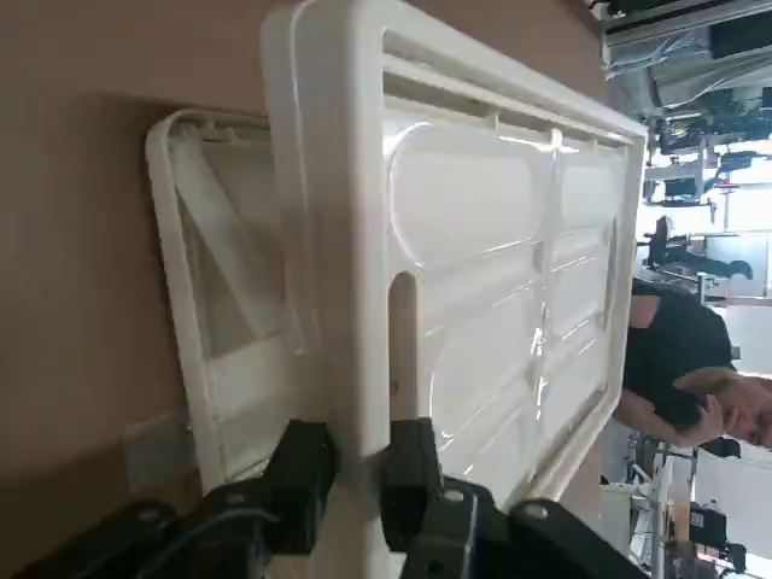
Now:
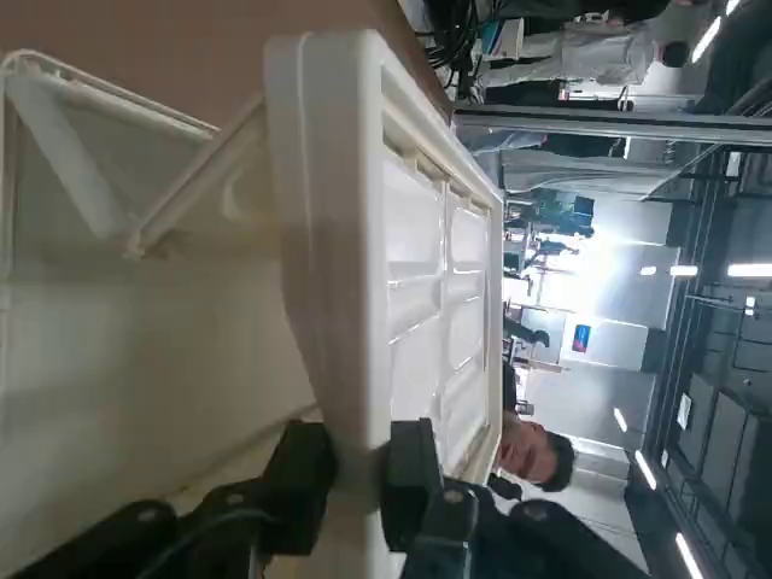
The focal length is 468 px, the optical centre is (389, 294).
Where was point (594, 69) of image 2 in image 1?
out of view
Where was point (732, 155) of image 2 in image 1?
out of view
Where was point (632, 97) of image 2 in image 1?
out of view
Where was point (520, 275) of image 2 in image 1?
[699, 201]
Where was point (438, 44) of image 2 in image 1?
out of view
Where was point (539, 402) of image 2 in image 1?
[747, 343]
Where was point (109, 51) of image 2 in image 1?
[251, 85]
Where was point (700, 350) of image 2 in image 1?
out of view
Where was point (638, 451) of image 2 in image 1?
out of view
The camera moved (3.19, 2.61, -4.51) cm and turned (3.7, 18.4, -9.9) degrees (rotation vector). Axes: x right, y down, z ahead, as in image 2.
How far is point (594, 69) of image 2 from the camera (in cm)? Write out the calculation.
In image 1: out of view, so can't triangulate
Depth by eye ≈ 351.0 cm
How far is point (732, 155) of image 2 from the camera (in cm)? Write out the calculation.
In image 1: out of view, so can't triangulate
Depth by eye ≈ 540.1 cm
